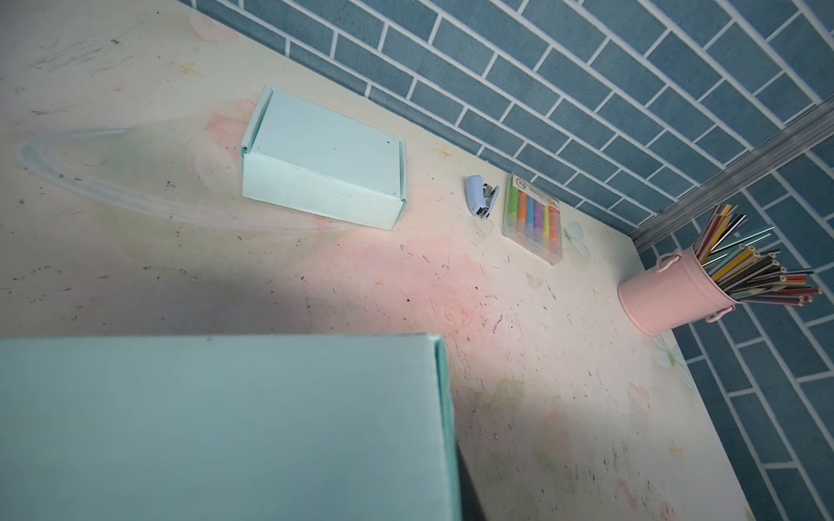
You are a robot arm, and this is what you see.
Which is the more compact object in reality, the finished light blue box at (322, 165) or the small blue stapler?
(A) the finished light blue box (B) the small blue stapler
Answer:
B
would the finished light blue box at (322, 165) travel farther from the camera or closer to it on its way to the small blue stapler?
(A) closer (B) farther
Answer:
B
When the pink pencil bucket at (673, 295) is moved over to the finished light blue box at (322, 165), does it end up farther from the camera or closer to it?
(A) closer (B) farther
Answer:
A
